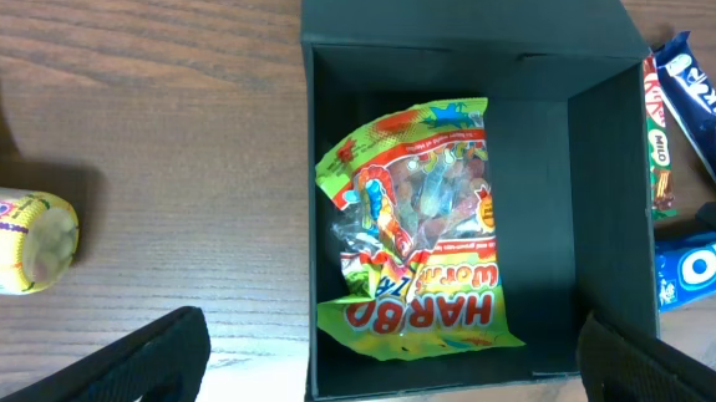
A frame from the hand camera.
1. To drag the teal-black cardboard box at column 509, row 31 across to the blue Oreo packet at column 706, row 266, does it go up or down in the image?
down
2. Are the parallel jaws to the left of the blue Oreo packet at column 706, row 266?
yes
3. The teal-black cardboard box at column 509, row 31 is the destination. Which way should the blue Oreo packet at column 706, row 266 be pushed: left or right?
left
